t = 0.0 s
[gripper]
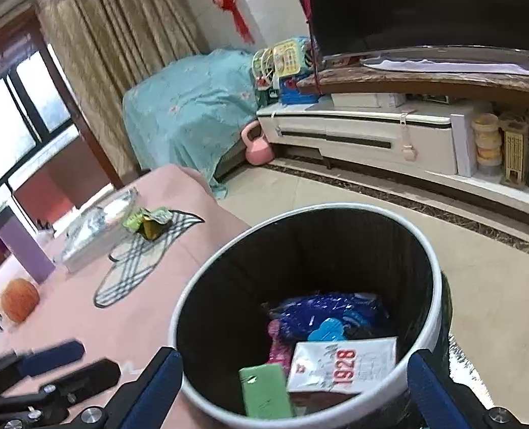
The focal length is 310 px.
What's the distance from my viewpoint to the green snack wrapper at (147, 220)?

422 mm

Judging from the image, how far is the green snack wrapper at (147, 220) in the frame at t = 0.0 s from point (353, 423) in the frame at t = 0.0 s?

376 mm

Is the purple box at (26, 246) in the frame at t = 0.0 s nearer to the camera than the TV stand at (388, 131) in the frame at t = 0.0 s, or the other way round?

The purple box

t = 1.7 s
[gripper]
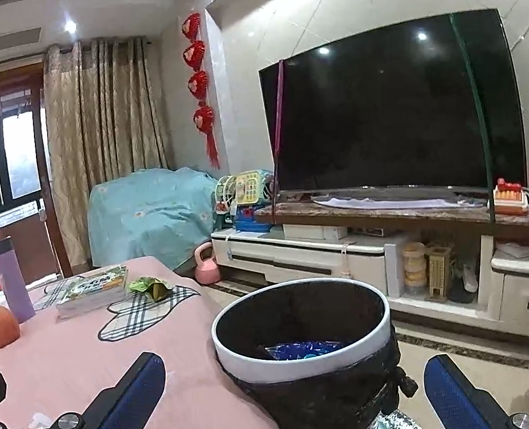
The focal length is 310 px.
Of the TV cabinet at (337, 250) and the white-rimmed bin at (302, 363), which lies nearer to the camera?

The white-rimmed bin

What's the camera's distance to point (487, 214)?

841 mm

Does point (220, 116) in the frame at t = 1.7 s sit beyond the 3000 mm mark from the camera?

No

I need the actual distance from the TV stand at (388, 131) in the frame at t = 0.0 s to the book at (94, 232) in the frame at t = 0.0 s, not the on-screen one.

953 mm

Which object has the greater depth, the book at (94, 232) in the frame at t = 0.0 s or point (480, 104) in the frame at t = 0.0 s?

Point (480, 104) in the frame at t = 0.0 s

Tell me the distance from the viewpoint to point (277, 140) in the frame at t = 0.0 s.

1707 mm

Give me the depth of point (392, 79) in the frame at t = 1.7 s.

1085 mm

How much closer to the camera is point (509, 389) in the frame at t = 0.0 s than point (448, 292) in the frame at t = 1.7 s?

588 mm

